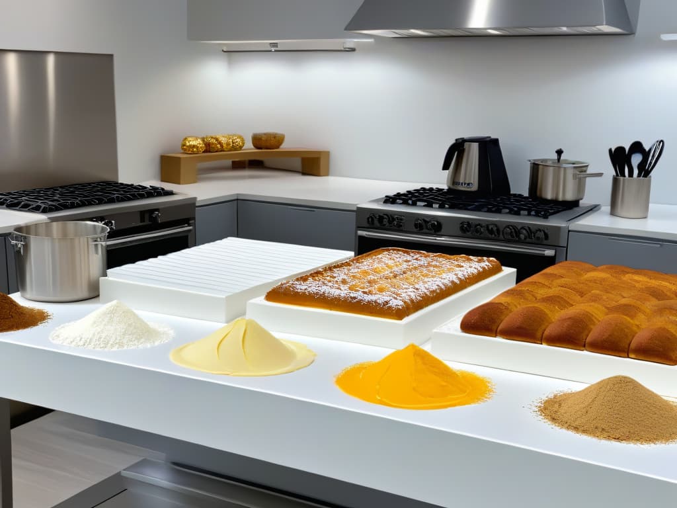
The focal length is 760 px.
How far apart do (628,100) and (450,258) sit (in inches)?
89.9

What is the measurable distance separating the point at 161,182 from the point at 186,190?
39 cm

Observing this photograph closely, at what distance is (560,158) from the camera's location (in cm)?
396

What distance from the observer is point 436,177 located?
4.45 metres

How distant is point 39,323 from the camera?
1.71 metres

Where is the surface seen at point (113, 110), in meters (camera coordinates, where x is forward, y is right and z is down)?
(4.15, -1.23, -0.78)

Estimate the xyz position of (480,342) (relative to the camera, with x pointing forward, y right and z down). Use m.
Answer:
(1.50, 0.28, 0.17)

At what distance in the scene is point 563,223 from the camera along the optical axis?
322cm

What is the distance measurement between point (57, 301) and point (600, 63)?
10.1ft

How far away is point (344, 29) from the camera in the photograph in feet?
13.8

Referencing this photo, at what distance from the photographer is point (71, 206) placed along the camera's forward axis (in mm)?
3262

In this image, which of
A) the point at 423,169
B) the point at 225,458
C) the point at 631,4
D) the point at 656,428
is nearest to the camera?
the point at 656,428

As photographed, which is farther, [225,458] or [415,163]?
[415,163]

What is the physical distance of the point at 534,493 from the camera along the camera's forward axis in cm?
117

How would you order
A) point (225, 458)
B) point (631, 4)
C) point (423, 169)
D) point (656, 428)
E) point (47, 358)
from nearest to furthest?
point (656, 428) → point (47, 358) → point (225, 458) → point (631, 4) → point (423, 169)

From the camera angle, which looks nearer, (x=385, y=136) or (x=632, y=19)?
(x=632, y=19)

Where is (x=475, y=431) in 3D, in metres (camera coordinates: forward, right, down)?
(1.20, 0.22, 0.28)

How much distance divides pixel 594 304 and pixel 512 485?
0.56 m

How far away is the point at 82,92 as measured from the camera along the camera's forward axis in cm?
397

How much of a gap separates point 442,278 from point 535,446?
726 mm

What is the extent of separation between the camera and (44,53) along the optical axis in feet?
12.3

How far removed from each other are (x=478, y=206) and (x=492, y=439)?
7.94 feet

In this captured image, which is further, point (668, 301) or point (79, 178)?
point (79, 178)
